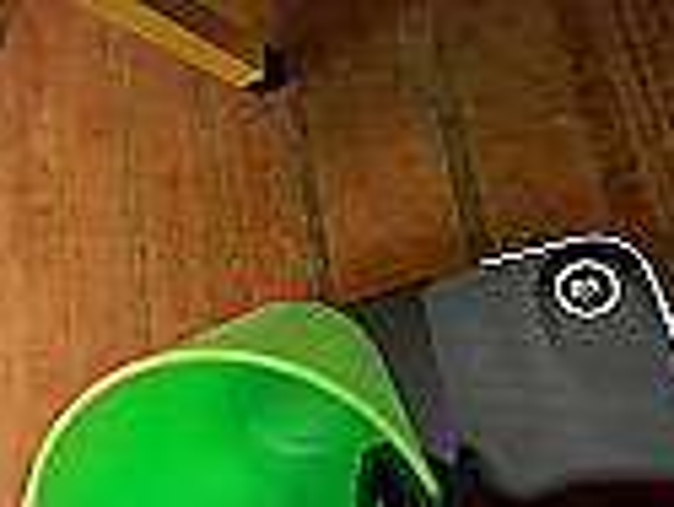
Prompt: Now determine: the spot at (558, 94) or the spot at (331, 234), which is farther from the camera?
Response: The spot at (331, 234).

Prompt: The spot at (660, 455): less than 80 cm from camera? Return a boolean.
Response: True

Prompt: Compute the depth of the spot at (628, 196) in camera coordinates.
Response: 69.4 cm.

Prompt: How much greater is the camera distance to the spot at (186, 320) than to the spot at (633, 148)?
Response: 52.5 cm.

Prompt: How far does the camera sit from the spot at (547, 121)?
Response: 76.1 cm.

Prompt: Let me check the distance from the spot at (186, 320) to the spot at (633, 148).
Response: 100.7 cm.

